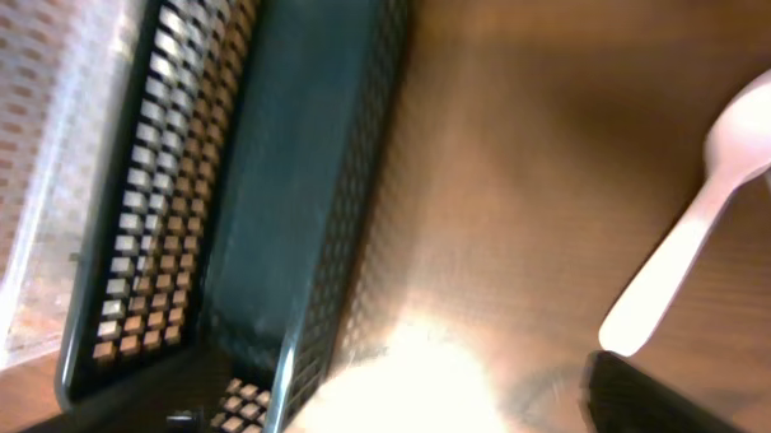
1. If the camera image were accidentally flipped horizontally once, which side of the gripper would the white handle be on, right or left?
Left
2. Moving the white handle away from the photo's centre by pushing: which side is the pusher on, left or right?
Left
